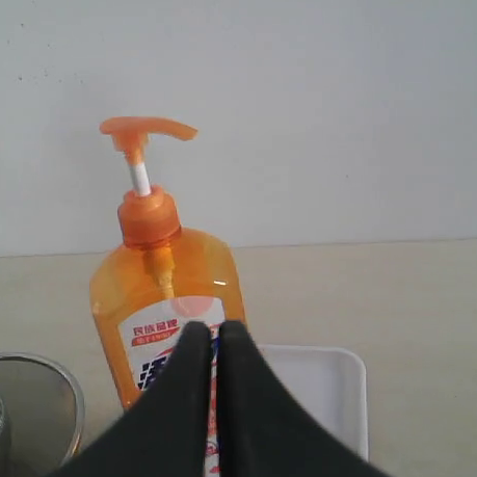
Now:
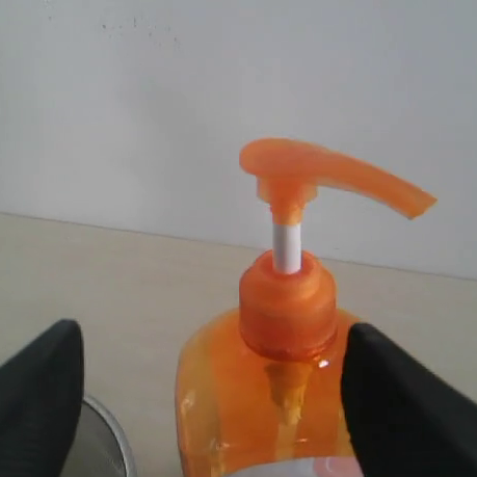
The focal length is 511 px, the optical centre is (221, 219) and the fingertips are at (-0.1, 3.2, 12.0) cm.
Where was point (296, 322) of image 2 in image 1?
[149, 222]
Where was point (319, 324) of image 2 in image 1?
[165, 222]
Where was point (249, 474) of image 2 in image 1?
[135, 318]
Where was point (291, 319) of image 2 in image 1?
[146, 220]
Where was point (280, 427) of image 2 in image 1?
[149, 286]
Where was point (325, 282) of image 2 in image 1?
[167, 199]
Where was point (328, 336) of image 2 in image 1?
[173, 230]
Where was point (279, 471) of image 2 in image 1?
[152, 313]
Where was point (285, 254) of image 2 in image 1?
[138, 184]
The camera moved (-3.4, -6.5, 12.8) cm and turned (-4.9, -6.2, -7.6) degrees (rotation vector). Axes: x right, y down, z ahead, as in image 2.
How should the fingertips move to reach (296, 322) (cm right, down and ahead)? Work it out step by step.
Match in image 1: (149, 222)
Lens distortion: small
Corrected for the turn = (149, 222) rotated by (4.9, 6.2, 7.6) degrees = (208, 173)
Shift in y = 173 - 322 = -149 px
Pixels from centre = 173 - 219 = -46 px
Depth = (focal length * move down - pixels from centre * move ahead) / shift = (511 * (-6.5) - (-46) * 12.8) / (-149) = (-3321.5 - (-588.8)) / (-149) = -2732.7 / (-149) = 18.3 cm
Right of the camera = (x - centre x) * depth / focal length = (296 - 221) * 18.3 / 511 = 2.7 cm
Down from the camera = (y - centre y) * depth / focal length = (322 - 219) * 18.3 / 511 = 3.7 cm
From the fingertips = (right, down, depth) - fingertips = (2.7, 3.7, 18.3) - (-0.1, 3.2, 12.0) = (2.8, 0.5, 6.3) cm
Between the fingers? no
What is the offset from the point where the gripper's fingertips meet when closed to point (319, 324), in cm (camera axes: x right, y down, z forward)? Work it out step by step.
Match in image 1: (165, 222)
Lens distortion: small
Corrected for the turn = (165, 222) rotated by (4.9, 6.2, 7.6) degrees = (223, 175)
Shift in y = 175 - 324 = -149 px
Pixels from centre = 175 - 219 = -44 px
Depth = (focal length * move down - pixels from centre * move ahead) / shift = (511 * (-6.5) - (-44) * 12.8) / (-149) = (-3321.5 - (-563.2)) / (-149) = -2758.3 / (-149) = 18.5 cm
Right of the camera = (x - centre x) * depth / focal length = (319 - 221) * 18.5 / 511 = 3.5 cm
Down from the camera = (y - centre y) * depth / focal length = (324 - 219) * 18.5 / 511 = 3.8 cm
From the fingertips = (right, down, depth) - fingertips = (3.5, 3.8, 18.5) - (-0.1, 3.2, 12.0) = (3.6, 0.6, 6.5) cm
Between the fingers? no
